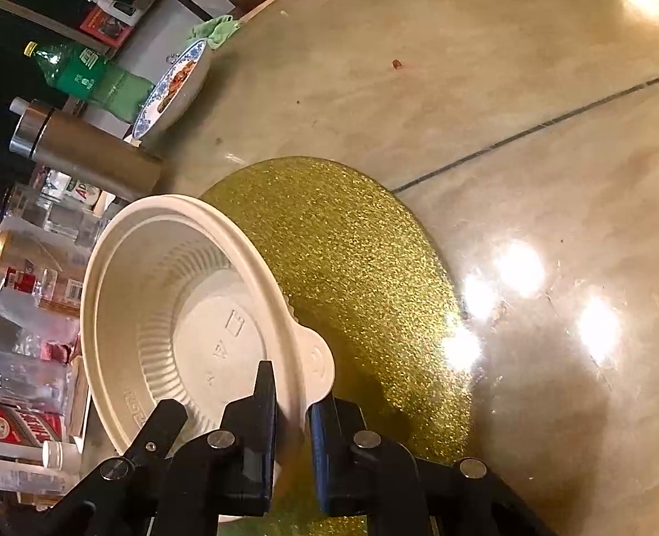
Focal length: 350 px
Question: Guess how far pixel <442, 180> is from the lens. Give it in millimetres. Leave out the unit.
Answer: 173

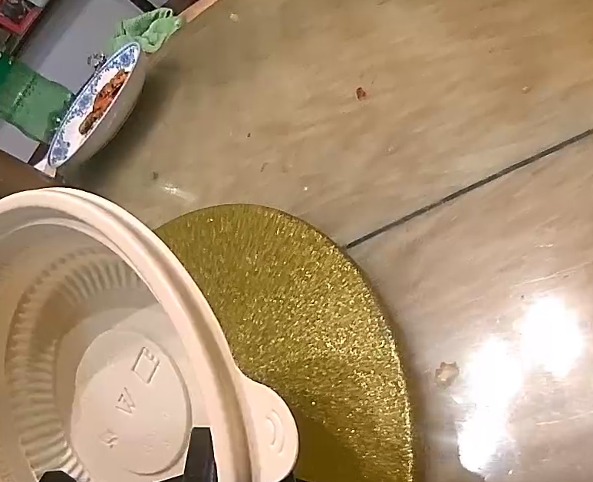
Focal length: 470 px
Question: Guess how far pixel <294, 162> is from the lens. Give it in millimetres. Leave out the unit.
Answer: 300

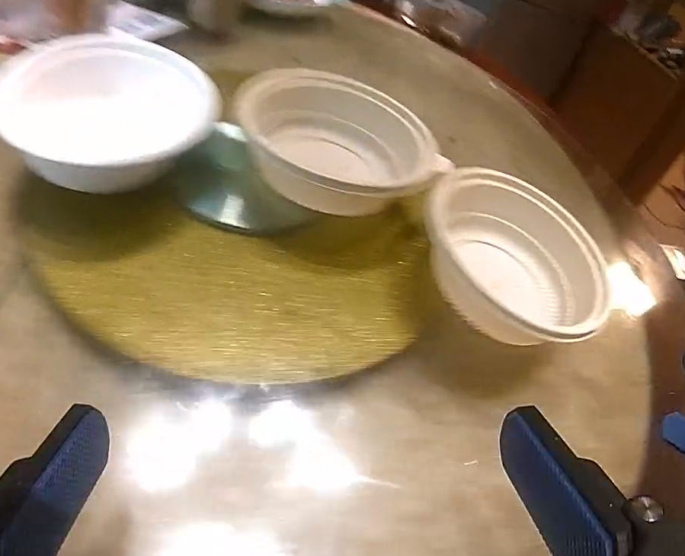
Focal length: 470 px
Question: Guess how far pixel <488, 167> is from the lens. Give it in millimetres. Leave out the unit.
Answer: 486

